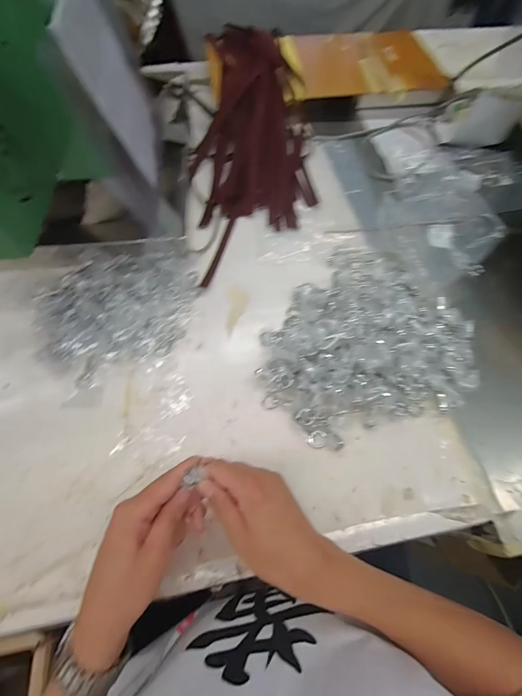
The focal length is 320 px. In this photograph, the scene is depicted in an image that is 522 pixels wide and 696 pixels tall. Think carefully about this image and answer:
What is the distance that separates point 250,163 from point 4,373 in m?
0.60

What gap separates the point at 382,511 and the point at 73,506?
15.20 inches

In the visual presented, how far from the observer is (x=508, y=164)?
656mm

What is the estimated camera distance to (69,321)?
497 millimetres

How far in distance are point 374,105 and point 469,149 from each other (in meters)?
0.25

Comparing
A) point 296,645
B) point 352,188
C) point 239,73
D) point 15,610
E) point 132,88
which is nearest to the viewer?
point 296,645

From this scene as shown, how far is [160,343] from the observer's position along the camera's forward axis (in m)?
0.50

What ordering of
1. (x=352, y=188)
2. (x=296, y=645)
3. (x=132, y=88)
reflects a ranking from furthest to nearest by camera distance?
1. (x=352, y=188)
2. (x=132, y=88)
3. (x=296, y=645)

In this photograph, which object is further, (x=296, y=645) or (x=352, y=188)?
(x=352, y=188)

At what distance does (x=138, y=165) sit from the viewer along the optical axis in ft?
1.46

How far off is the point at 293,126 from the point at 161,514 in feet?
2.64

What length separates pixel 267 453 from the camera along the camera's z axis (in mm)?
429

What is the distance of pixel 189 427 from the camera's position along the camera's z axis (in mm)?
441

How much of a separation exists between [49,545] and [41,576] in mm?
30

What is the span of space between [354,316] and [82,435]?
416 mm

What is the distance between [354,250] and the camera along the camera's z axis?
580 millimetres

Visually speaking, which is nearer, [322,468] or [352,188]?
[322,468]

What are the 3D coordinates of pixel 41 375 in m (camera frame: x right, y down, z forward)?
(-0.321, 0.040, 0.464)

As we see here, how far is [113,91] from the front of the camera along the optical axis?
15.63 inches

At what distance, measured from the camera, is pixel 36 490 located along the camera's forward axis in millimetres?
402

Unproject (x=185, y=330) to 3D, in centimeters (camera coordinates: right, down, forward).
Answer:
(-12.3, -2.8, 51.1)

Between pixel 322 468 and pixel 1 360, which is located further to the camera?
pixel 1 360

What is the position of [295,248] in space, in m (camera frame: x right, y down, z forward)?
(0.064, -0.185, 0.586)
